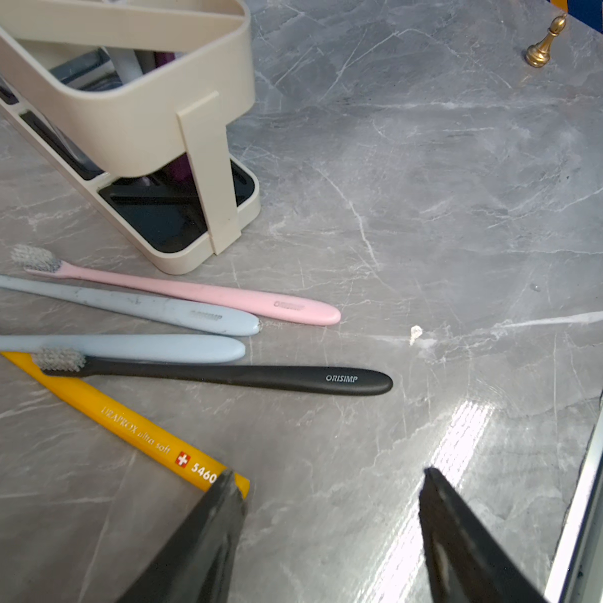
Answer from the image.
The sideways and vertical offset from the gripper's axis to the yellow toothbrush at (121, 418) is 10.4 cm to the left and 3.8 cm down.
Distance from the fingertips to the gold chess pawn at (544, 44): 44.6 cm.
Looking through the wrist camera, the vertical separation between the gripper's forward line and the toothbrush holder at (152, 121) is 8.5 cm up.
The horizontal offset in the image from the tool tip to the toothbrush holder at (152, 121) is 6.7 cm to the left.
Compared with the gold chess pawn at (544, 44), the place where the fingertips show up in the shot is lower.
